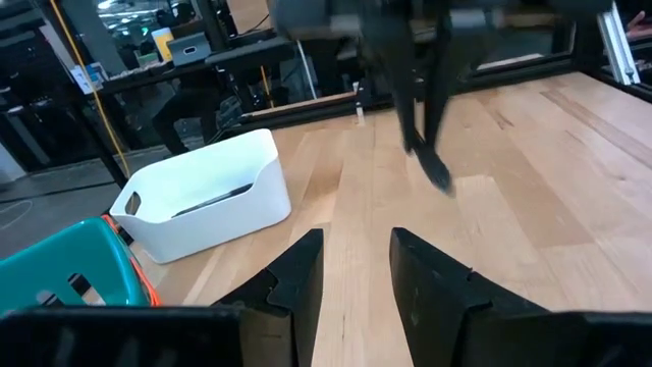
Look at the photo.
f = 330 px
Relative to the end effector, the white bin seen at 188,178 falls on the left.
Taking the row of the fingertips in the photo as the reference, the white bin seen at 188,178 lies above it.
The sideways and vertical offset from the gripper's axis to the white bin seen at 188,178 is 22 cm left and 10 cm down.
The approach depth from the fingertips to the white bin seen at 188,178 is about 36 cm.
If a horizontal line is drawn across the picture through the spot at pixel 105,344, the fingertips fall above it.
